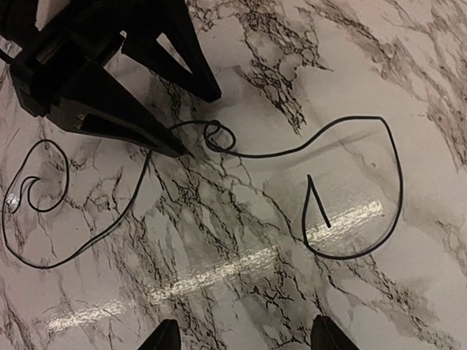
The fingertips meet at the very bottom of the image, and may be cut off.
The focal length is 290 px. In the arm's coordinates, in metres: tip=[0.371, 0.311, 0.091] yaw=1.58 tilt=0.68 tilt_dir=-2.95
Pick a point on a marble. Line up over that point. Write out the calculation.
Marble: pixel (207, 253)
Where the gripper would land: (264, 297)
Error right in the picture ≈ -0.037 m
Error up in the picture ≈ 0.028 m
Picture right, in the arm's axes = (cos(yaw), sin(yaw)) = (cos(1.58), sin(1.58)) = (-0.009, 1.000)
Picture up, in the arm's axes = (-sin(yaw), cos(yaw)) = (-1.000, -0.009)
Move = error right × picture right + error up × picture up = -0.037 × (-0.009, 1.000) + 0.028 × (-1.000, -0.009) = (-0.028, -0.037) m
Target = tip + move = (0.371, 0.311) + (-0.028, -0.037) = (0.343, 0.274) m
Distance to move = √((-0.028)² + (-0.037)²) = 0.046 m
Already lined up (within 0.02 m)? 0.046 ≥ 0.02, so no
